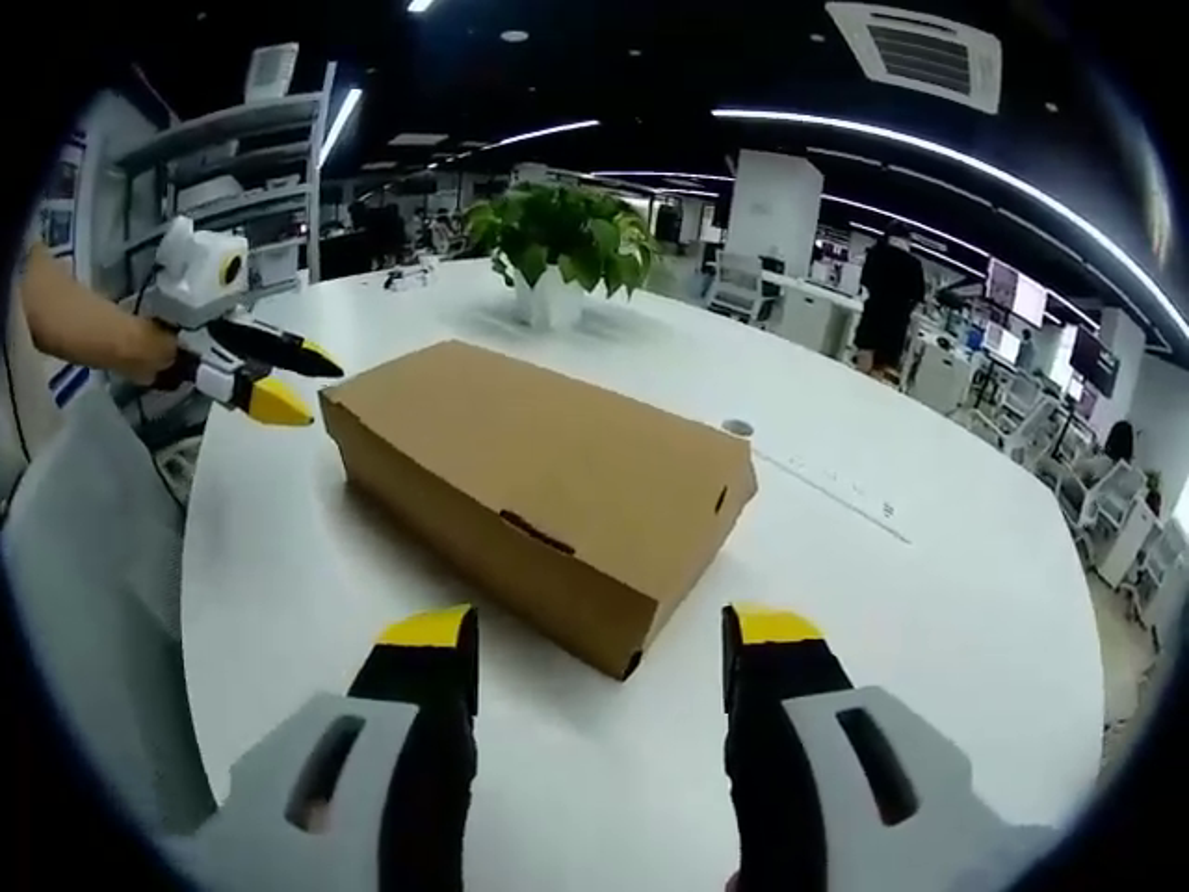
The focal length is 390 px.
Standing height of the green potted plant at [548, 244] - 25.3 centimeters
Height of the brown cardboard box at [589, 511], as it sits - 9.2 centimeters
